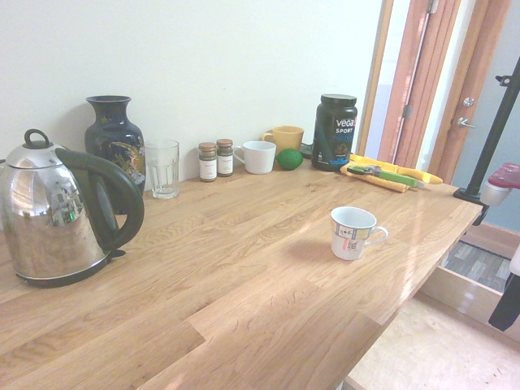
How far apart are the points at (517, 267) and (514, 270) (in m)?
0.007
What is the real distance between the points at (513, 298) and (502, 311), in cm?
2.6
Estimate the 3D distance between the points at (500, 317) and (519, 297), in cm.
4.1
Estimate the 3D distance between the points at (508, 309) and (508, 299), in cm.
1.6
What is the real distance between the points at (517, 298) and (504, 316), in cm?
3.5
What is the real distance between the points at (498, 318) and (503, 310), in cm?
1.4
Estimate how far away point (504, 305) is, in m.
0.368
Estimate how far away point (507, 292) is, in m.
0.358
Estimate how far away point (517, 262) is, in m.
0.306
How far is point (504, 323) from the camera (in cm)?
37.7
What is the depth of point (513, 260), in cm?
31.0
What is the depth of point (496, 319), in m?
0.383
